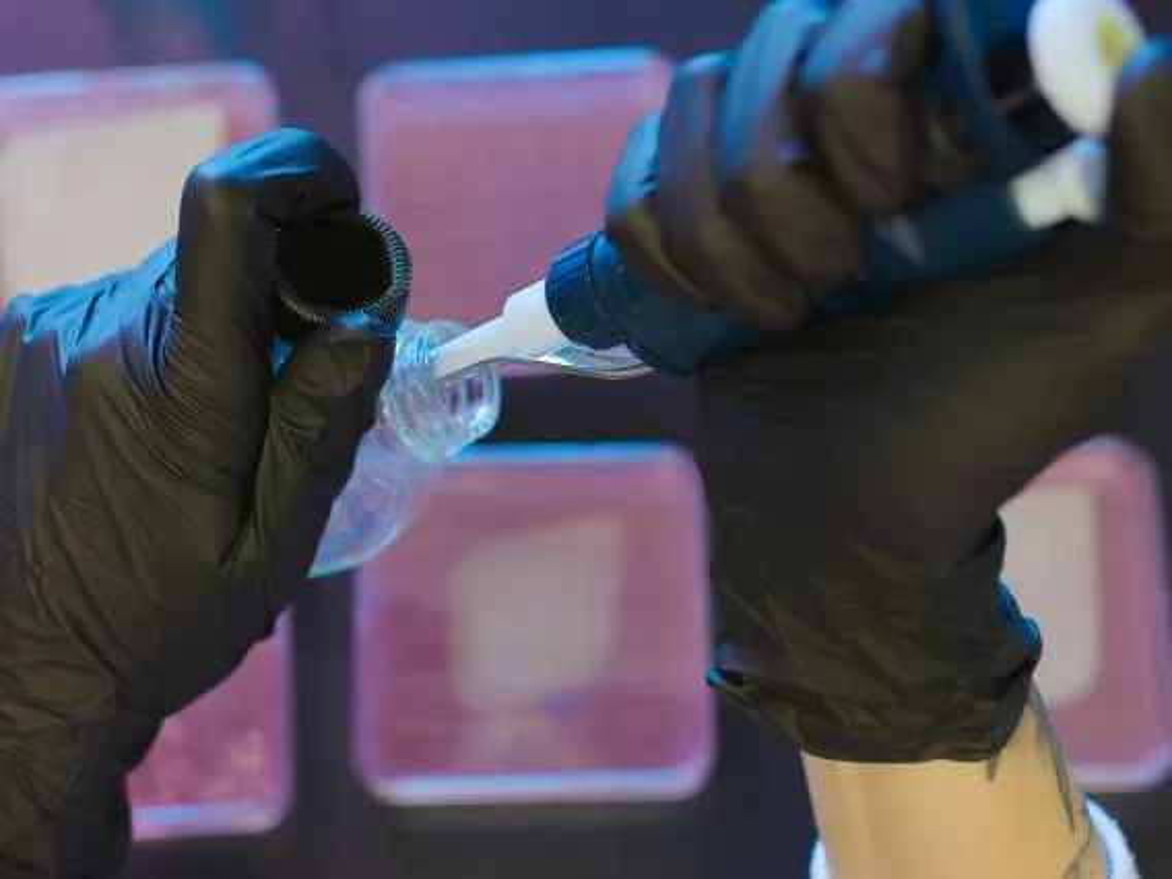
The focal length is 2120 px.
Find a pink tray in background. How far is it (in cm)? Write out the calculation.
Pixel: (539, 636)
Opposite edges: (391, 801), (692, 467)
Apparent size = sqrt((692 - 391)^2 + (801 - 467)^2) = 450 px
True size: about 15.5 cm
Depth = focal length * true size / apparent size = 2120 * 15.5 / 450 = 73.0 cm
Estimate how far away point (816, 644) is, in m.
0.48
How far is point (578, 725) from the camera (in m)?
0.73
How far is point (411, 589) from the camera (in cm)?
74.0
